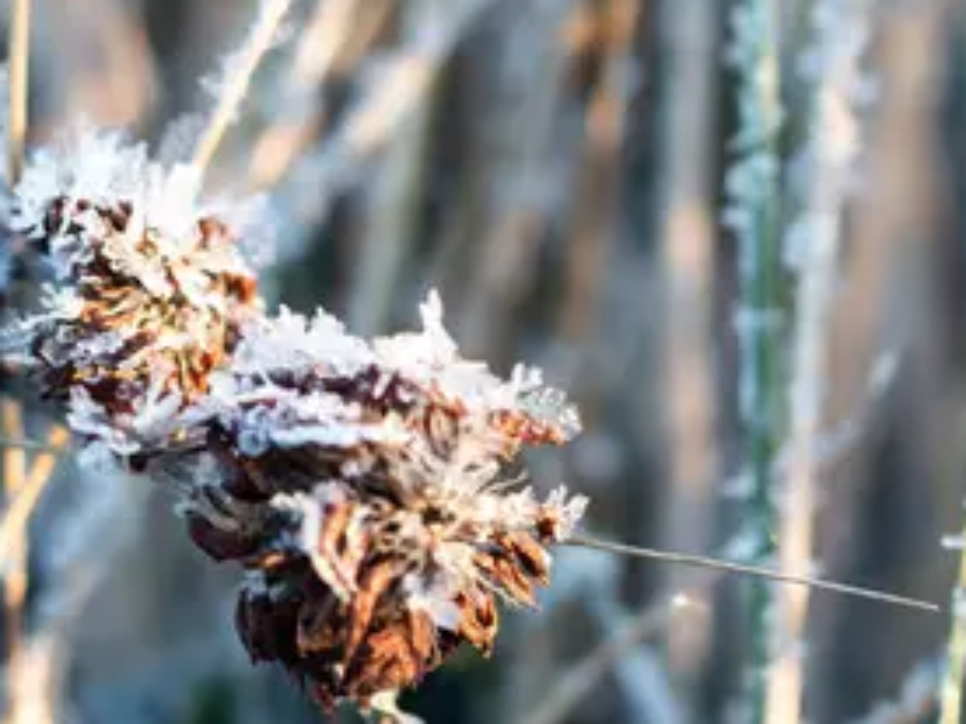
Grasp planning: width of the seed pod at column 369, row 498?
1.3 cm
